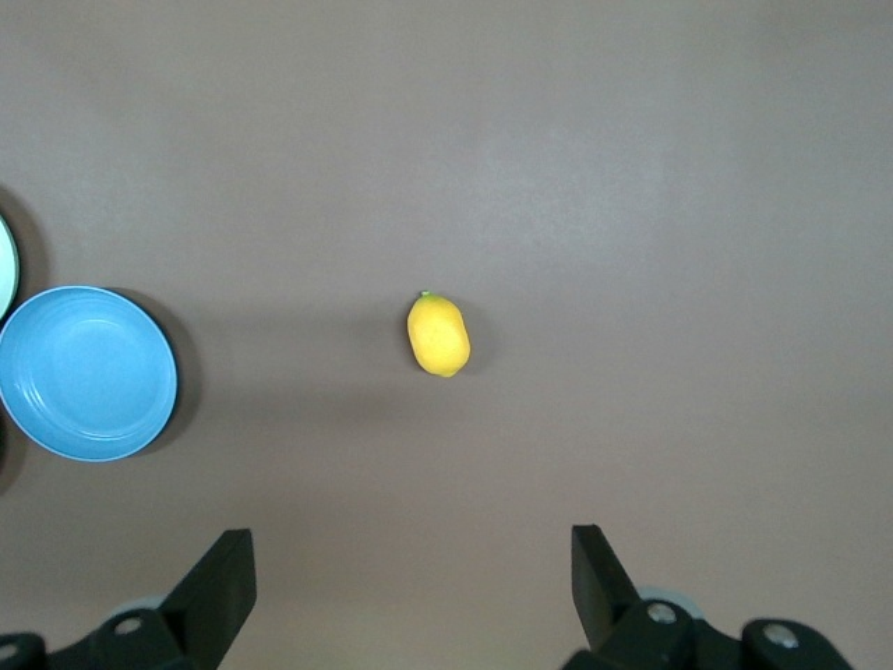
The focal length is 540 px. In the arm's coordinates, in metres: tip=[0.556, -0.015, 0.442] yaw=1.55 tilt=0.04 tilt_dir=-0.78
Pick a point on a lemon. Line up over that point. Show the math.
Lemon: pixel (438, 335)
Spot straight below the gripper: (445, 340)
Offset right in the image: about -0.007 m
Offset up in the image: about 0.006 m
Image right, in the arm's axes = (cos(yaw), sin(yaw)) = (cos(1.55), sin(1.55)) = (0.021, 1.000)
Image up, in the arm's axes = (-sin(yaw), cos(yaw)) = (-1.000, 0.021)
Move = offset right * image right + offset up * image up = -0.007 * (0.021, 1.000) + 0.006 * (-1.000, 0.021) = (-0.006, -0.007) m
New position = tip + move = (0.556, -0.015) + (-0.006, -0.007) = (0.550, -0.022) m
Length of the move = sqrt((-0.006)^2 + (-0.007)^2) = 0.009 m
Lined up already (within 0.02 m)? 0.009 < 0.02, so yes
